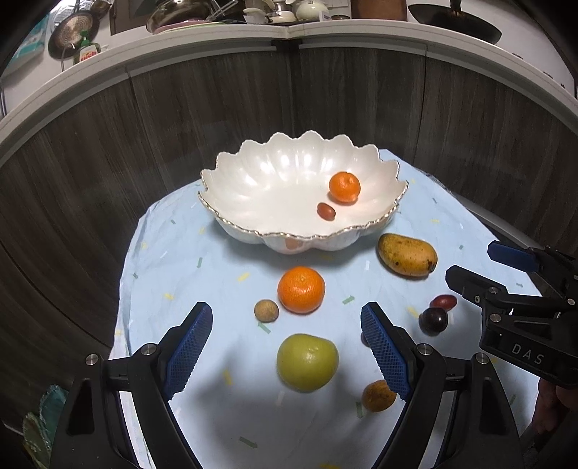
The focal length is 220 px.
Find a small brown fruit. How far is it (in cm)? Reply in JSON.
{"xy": [266, 310], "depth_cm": 19.6}
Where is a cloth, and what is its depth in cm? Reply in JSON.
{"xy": [173, 274], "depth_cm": 24.8}
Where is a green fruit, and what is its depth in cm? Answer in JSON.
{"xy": [307, 362], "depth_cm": 13.7}
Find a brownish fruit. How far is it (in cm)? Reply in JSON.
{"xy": [378, 395], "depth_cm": 13.0}
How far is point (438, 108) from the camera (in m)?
0.32
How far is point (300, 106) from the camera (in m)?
0.57
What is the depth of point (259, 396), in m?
0.15
